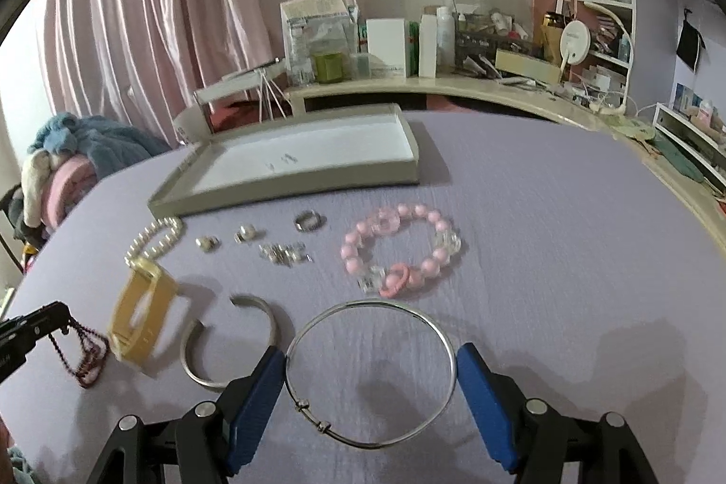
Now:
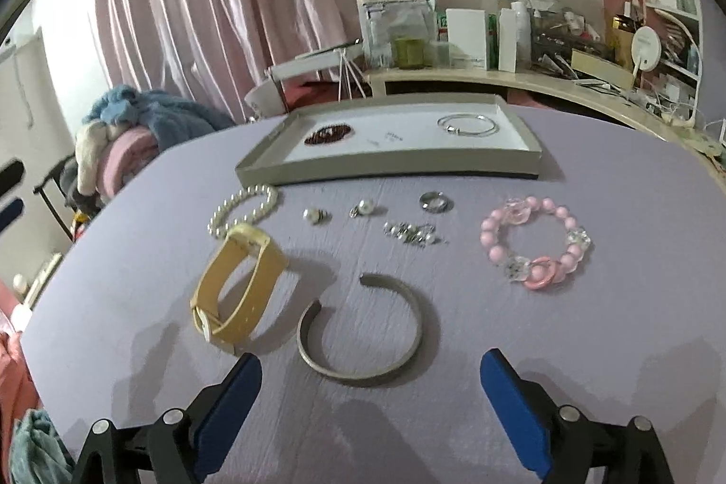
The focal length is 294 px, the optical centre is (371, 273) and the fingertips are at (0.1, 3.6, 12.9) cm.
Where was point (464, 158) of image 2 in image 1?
[347, 174]
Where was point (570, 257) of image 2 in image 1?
[431, 262]
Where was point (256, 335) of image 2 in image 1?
[158, 354]
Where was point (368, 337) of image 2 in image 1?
[239, 350]
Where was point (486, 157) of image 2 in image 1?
[367, 170]
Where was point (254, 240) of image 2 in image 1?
[149, 272]
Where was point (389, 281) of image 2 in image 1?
[253, 300]
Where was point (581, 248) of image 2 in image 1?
[447, 251]
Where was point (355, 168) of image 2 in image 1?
[251, 193]
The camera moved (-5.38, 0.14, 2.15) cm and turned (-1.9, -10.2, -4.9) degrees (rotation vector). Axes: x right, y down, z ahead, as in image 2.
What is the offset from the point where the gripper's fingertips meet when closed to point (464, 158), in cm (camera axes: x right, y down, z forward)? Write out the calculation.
In image 1: (347, 174)
Lens distortion: too large to triangulate
Depth by eye ≈ 22.5 cm
Right of the camera ≈ 7.8 cm
Down from the camera ≈ -9.7 cm
From the fingertips = (right, down, depth) - fingertips = (7.8, -9.7, 22.5) - (0.1, 3.6, 12.9) = (7.7, -13.3, 9.6) cm
Between the fingers? no
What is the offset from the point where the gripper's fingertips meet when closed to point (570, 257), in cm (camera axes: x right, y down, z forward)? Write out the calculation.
In image 1: (431, 262)
Lens distortion: too large to triangulate
Depth by eye ≈ 15.4 cm
Right of the camera ≈ 12.5 cm
Down from the camera ≈ -1.0 cm
From the fingertips = (right, down, depth) - fingertips = (12.5, -1.0, 15.4) - (0.1, 3.6, 12.9) = (12.4, -4.6, 2.5) cm
Between the fingers? no
